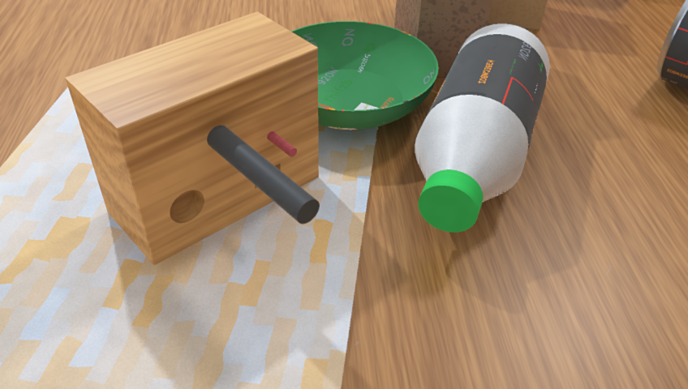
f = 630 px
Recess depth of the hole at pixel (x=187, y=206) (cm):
1.1
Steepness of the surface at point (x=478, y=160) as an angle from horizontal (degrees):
39
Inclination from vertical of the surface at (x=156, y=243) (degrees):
0
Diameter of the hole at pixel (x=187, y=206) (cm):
1.9
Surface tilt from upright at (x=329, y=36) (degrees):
26
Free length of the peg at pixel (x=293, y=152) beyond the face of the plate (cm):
1.8
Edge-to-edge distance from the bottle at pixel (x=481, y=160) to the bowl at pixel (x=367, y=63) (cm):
0.6
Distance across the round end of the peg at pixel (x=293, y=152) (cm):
0.5
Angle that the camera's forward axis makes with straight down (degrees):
48
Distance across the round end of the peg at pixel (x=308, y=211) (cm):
1.2
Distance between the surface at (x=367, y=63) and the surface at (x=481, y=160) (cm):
16.6
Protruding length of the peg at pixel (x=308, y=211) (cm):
6.8
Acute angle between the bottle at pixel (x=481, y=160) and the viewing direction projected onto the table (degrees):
20
